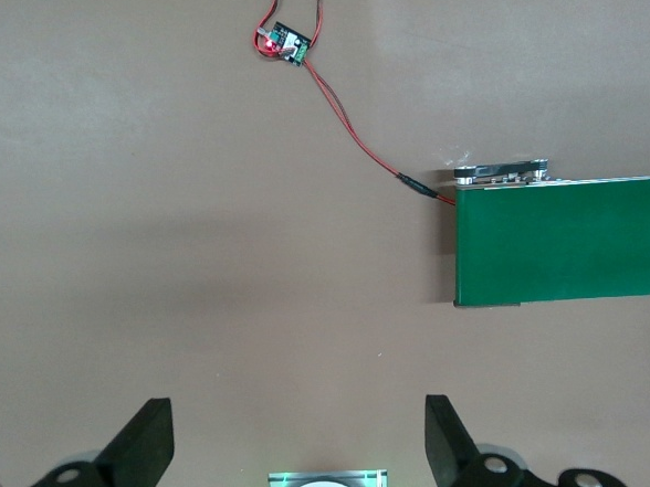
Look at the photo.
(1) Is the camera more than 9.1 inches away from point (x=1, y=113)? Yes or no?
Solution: yes
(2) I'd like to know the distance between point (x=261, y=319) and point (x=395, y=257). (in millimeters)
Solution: 215 millimeters
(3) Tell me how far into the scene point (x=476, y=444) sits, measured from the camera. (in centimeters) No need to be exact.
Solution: 68 centimeters
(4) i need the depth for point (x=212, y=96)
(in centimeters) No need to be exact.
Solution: 56 centimeters
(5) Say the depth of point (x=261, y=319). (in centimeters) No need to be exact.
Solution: 63 centimeters
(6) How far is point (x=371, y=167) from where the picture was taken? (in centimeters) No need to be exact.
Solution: 57 centimeters
